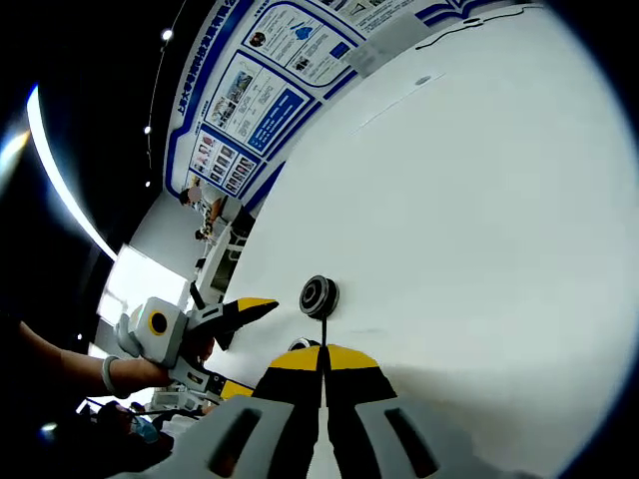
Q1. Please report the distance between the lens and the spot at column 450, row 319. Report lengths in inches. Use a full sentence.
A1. The distance from the camera to the spot at column 450, row 319 is 4.2 in.

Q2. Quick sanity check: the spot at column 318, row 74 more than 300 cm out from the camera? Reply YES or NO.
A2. NO.

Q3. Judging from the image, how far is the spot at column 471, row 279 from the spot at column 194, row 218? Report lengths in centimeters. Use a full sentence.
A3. The straight-line distance between the spot at column 471, row 279 and the spot at column 194, row 218 is 465.3 cm.

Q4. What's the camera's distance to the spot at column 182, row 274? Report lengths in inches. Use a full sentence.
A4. The estimated depth of the spot at column 182, row 274 from the camera is 137.7 in.

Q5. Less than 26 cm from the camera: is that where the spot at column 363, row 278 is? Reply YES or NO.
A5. YES.

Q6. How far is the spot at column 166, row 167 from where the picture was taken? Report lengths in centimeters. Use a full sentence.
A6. The spot at column 166, row 167 is at a depth of 293.2 cm.

